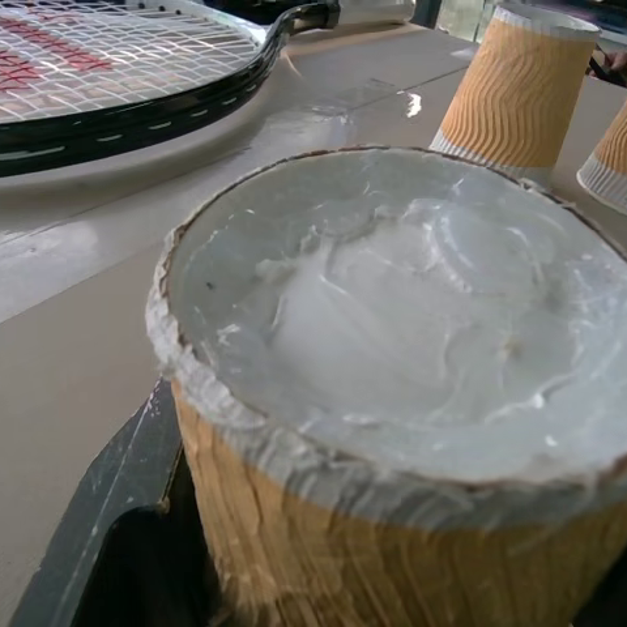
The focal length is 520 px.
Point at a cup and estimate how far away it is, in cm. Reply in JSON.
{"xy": [510, 111], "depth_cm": 25.3}
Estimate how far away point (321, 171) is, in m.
0.073
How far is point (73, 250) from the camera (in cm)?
18.0
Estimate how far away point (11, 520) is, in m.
0.103
